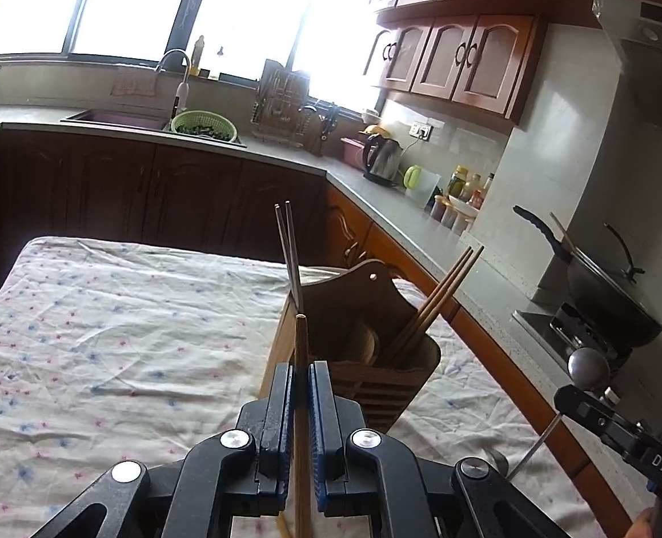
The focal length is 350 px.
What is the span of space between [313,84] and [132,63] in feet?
3.52

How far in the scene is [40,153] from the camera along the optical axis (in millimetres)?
958

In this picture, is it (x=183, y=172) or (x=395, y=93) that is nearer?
(x=183, y=172)

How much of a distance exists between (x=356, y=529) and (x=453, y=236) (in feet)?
3.52

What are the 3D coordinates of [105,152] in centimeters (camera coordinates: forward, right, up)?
(108.1, -83.7, 45.4)

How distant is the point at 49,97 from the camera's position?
123.9cm

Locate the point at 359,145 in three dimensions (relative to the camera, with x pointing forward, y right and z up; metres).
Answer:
(1.708, 0.152, 0.624)

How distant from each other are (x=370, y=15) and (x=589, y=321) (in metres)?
1.84

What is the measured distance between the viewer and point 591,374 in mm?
179

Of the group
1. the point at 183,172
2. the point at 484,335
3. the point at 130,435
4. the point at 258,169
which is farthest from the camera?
the point at 258,169

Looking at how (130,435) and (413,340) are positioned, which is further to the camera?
(413,340)

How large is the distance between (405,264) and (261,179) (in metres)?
0.72

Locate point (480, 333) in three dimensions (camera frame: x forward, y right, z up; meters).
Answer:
(0.689, 0.316, -0.131)

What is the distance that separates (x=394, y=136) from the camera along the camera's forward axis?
78.41 inches

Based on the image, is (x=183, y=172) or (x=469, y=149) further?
(x=469, y=149)

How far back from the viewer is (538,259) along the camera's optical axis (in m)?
0.89

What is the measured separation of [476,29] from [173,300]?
4.582ft

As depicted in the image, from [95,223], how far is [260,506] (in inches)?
58.78

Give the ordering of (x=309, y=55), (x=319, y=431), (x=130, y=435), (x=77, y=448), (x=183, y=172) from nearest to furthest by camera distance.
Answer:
1. (x=319, y=431)
2. (x=77, y=448)
3. (x=130, y=435)
4. (x=183, y=172)
5. (x=309, y=55)

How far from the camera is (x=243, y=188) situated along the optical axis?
4.490 ft

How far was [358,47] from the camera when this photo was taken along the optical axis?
1875mm

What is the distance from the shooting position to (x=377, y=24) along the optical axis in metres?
1.68

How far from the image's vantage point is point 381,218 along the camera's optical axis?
1.06 m
